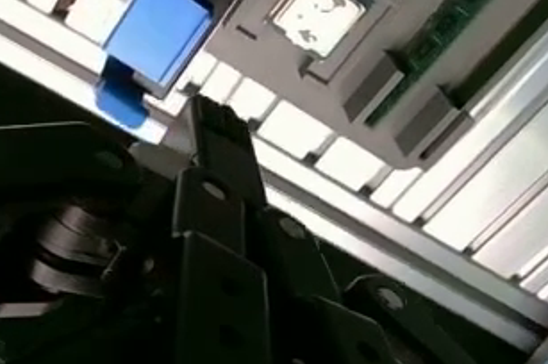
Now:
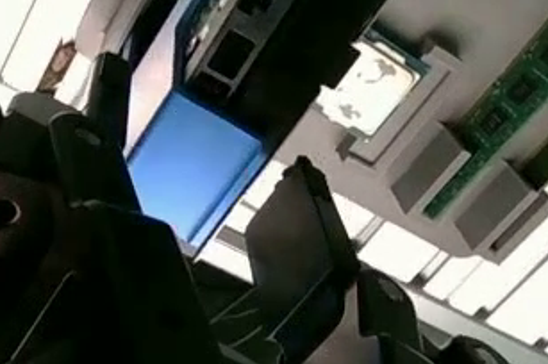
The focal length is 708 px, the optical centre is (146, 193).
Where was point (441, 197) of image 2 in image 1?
[379, 110]
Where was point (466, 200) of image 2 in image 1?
[402, 118]
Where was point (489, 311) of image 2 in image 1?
[426, 220]
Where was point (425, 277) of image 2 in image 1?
[372, 187]
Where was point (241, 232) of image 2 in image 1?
hidden
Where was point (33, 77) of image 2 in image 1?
out of view
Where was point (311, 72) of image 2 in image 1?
out of view
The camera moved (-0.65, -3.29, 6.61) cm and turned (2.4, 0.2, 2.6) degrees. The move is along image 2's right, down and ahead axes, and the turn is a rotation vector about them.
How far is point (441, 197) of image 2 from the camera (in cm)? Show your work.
Match in image 1: (379, 110)
Lens distortion: small
Corrected for the turn = (379, 110) rotated by (-2.4, -0.2, -2.6) degrees = (372, 130)
Disparity in x = 372 - 441 = -69 px
Pixels from centre = 372 - 146 = 226 px
Depth = (focal length * move right - pixels from centre * move ahead) / disparity = (708 * (-0.65) - 226 * 6.61) / (-69) = (-460.2 - 1493.86) / (-69) = -1954.06 / (-69) = 28.3 cm
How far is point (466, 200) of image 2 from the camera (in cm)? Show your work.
Match in image 1: (402, 118)
Lens distortion: small
Corrected for the turn = (402, 118) rotated by (-2.4, -0.2, -2.6) degrees = (395, 137)
Disparity in x = 395 - 466 = -71 px
Pixels from centre = 395 - 146 = 249 px
Depth = (focal length * move right - pixels from centre * move ahead) / disparity = (708 * (-0.65) - 249 * 6.61) / (-71) = (-460.2 - 1645.89) / (-71) = -2106.09 / (-71) = 29.7 cm
